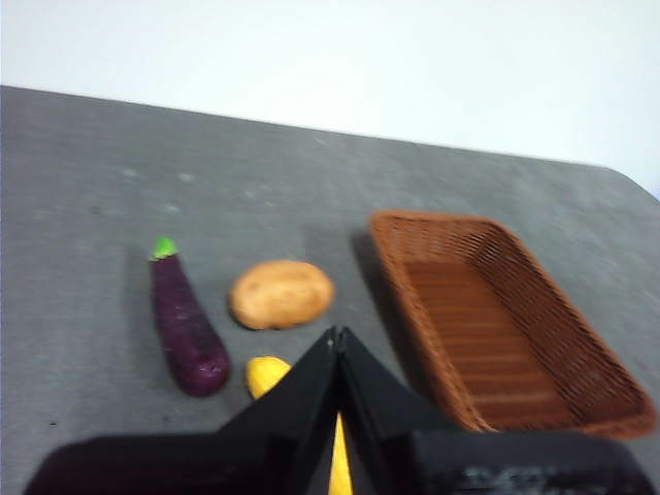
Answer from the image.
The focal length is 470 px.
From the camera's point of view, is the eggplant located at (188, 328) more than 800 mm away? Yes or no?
no
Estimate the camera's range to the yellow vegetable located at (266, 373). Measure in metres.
Roughly 0.359 m from the viewpoint.
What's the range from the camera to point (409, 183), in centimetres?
75.0 cm, roughly.
